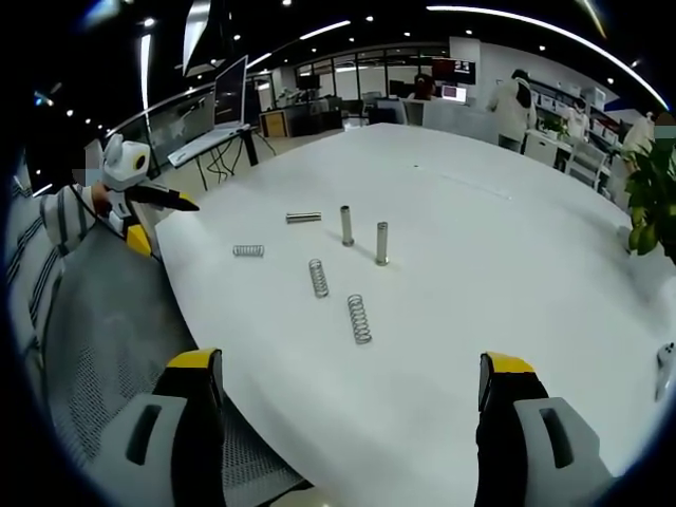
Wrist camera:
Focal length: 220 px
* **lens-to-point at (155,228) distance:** 45 centimetres.
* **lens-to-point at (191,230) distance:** 41 centimetres.
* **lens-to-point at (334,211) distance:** 39 centimetres.
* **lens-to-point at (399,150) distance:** 65 centimetres.
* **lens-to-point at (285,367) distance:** 19 centimetres.
